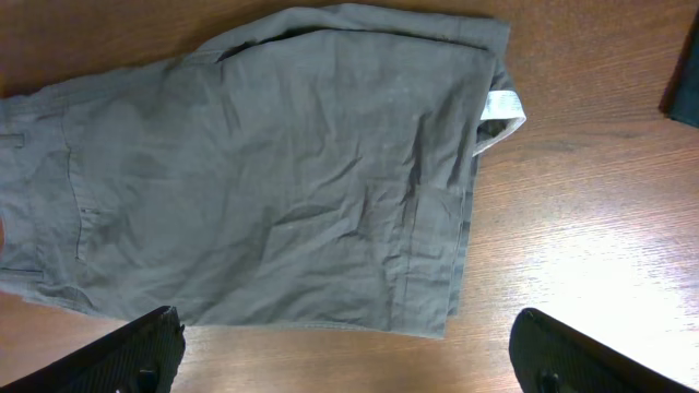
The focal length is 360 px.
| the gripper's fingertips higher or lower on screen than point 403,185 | lower |
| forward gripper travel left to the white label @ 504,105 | 10 in |
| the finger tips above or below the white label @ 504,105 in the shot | below |
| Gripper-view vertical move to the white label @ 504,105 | up |
